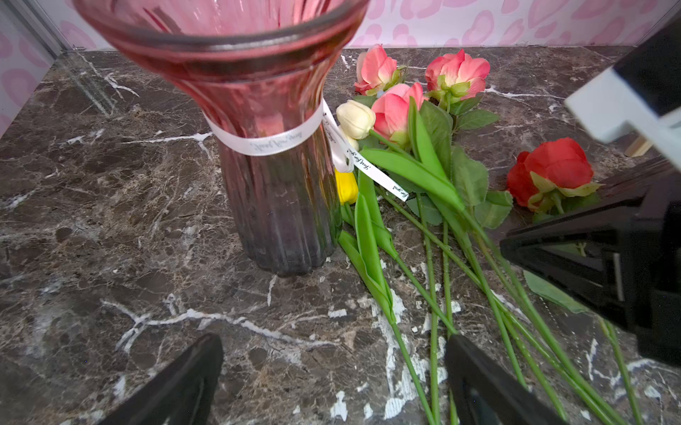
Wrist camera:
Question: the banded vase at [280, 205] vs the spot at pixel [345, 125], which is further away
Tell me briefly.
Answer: The spot at pixel [345, 125] lies farther out.

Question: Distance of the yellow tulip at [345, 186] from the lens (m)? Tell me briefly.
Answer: 0.262 m from the camera.

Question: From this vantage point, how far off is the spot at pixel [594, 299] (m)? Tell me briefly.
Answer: Its depth is about 0.147 m.

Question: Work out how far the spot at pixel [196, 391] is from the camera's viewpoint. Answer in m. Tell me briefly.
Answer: Close to 0.078 m.

